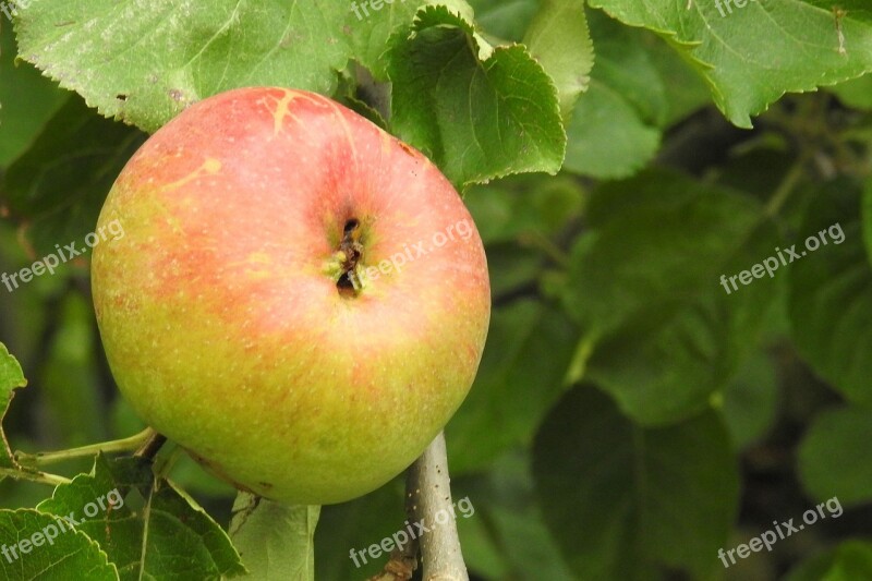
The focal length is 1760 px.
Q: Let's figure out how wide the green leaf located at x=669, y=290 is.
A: around 5.9 cm
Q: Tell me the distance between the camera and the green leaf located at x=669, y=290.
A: around 51.2 cm
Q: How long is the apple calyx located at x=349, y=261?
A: around 1.4 cm
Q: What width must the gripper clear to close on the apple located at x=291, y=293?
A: around 7.4 cm
